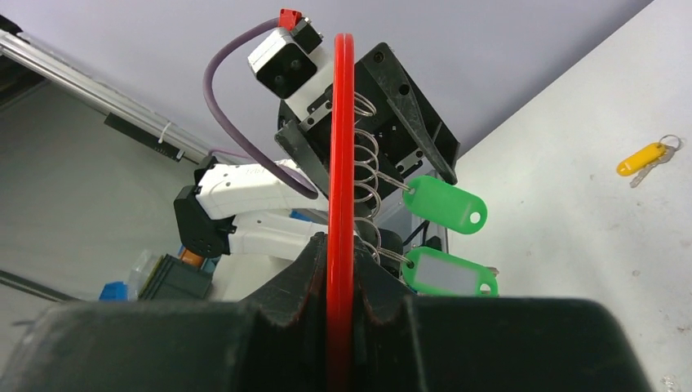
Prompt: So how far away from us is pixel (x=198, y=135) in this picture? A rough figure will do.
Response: ~79 centimeters

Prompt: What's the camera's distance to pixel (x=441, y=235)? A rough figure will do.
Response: ~64 centimeters

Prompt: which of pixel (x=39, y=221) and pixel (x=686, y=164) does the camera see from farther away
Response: pixel (x=39, y=221)

